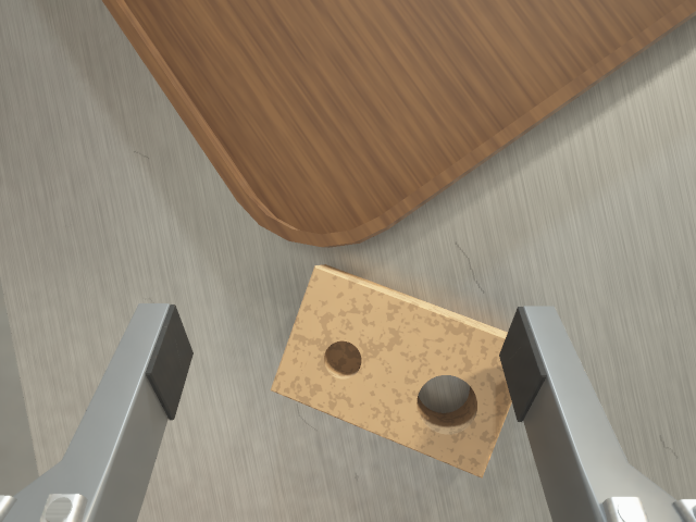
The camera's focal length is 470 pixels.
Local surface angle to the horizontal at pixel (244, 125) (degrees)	0 deg
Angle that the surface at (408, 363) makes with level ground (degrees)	0 deg
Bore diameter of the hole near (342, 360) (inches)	0.5 inches
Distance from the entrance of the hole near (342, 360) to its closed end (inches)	0.4 inches
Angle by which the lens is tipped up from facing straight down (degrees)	8 deg
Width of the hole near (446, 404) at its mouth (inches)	0.8 inches
